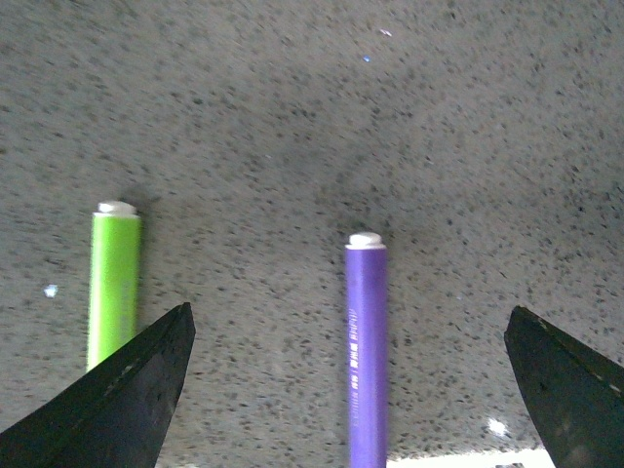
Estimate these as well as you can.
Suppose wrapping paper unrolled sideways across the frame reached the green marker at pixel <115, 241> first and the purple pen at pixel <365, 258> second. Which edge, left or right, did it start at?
left

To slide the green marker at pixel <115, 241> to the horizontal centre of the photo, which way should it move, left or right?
right

